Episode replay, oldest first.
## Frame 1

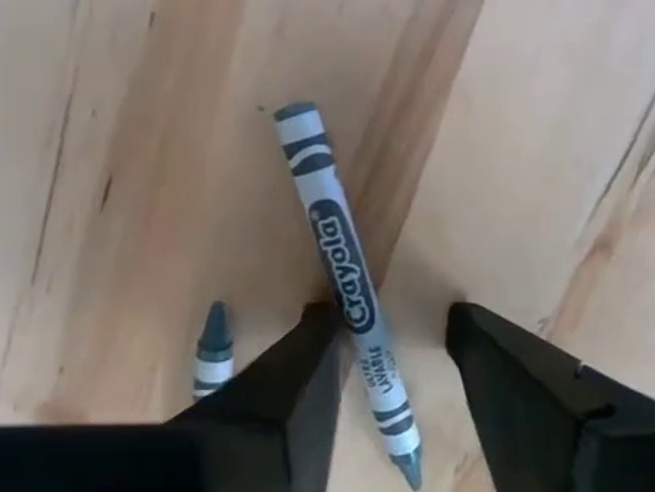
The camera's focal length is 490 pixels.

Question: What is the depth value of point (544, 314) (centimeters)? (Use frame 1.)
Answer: Approximately 9.3 cm.

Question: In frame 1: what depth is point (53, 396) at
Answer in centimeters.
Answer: Approximately 11.0 cm.

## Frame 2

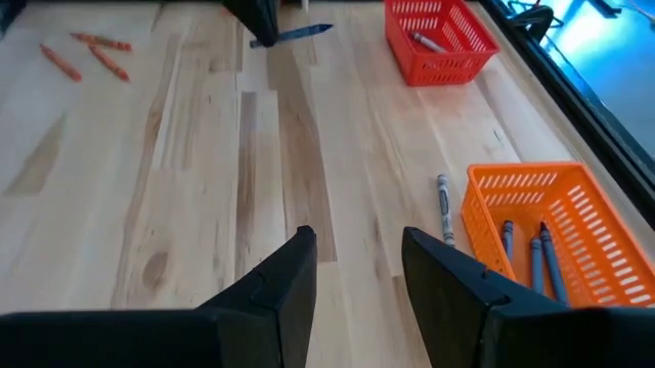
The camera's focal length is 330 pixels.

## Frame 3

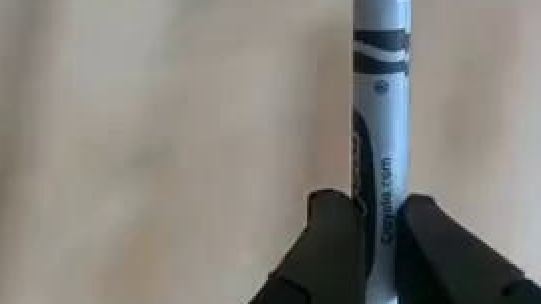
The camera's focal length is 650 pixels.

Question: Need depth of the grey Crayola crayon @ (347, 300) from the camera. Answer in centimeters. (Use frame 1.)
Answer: Approximately 9.2 cm.

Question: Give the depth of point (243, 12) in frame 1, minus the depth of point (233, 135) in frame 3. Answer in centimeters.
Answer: -15.8 cm.

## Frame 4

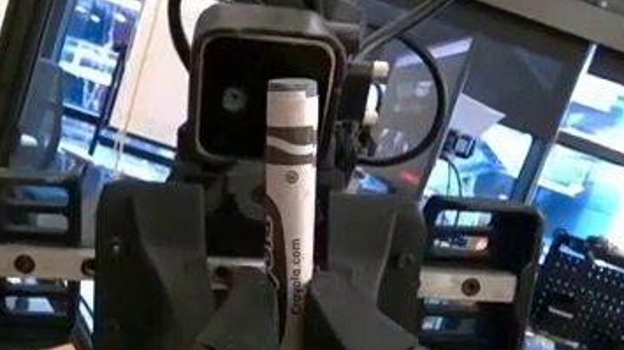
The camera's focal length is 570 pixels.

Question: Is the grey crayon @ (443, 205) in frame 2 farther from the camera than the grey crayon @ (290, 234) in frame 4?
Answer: Yes.

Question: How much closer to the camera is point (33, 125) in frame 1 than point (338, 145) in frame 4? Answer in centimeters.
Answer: 12.1 cm.

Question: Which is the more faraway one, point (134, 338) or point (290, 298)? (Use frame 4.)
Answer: Point (134, 338).

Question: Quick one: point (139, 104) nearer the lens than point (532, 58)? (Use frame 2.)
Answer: Yes.

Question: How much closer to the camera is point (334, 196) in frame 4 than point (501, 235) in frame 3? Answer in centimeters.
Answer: 10.1 cm.

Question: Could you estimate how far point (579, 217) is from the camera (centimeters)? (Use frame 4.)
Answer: Approximately 392.8 cm.

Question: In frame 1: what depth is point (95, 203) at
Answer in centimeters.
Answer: Approximately 9.5 cm.

